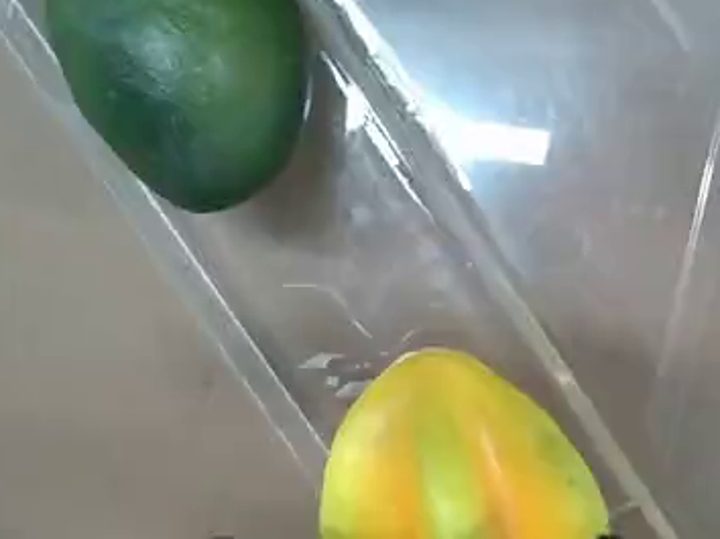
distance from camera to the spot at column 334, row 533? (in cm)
About 18.6cm.

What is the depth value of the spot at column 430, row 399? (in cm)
About 17.9cm.

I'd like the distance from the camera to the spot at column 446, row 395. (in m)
About 0.179m.

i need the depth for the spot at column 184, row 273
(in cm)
About 27.0cm.

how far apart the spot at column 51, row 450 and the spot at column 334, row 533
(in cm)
About 13.6cm.

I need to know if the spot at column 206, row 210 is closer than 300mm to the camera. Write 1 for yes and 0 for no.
1

